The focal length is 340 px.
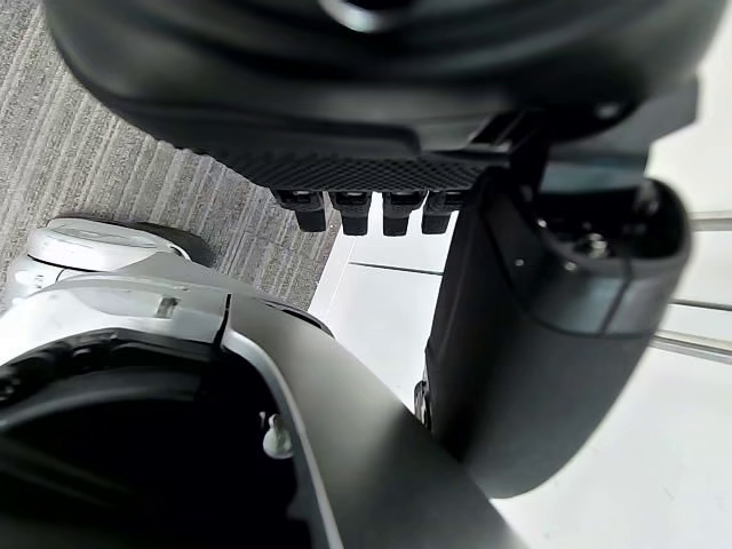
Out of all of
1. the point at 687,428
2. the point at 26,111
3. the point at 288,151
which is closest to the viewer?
the point at 288,151

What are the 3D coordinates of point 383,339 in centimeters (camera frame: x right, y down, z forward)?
(0.1, 5.6, 39.8)

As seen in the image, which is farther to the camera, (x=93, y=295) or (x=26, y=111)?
(x=26, y=111)

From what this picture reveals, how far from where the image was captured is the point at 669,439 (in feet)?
0.533

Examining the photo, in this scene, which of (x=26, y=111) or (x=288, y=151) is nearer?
(x=288, y=151)

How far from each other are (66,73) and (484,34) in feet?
2.155

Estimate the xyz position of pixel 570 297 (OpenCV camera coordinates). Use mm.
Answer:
(26, 1, 47)

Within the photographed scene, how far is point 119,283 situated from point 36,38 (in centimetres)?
60.7

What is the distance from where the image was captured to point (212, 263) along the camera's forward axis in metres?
0.559

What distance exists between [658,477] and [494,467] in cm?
15.0

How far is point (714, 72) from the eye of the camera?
196 millimetres

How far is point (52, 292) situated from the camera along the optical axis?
0.297ft

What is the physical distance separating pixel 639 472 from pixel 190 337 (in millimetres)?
208

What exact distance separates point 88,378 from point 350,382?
5.5 centimetres

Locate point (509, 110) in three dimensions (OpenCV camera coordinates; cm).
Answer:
(1.8, -2.6, 4.9)

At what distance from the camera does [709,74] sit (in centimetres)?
19.7

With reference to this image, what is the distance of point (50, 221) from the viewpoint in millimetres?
452

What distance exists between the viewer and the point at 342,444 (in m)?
0.055

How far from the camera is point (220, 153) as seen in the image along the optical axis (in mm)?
67

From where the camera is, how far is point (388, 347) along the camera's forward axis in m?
0.386

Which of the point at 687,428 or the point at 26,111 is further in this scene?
the point at 26,111

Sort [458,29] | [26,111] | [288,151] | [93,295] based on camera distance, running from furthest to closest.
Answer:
[26,111]
[93,295]
[288,151]
[458,29]

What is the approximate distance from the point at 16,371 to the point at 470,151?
0.337ft
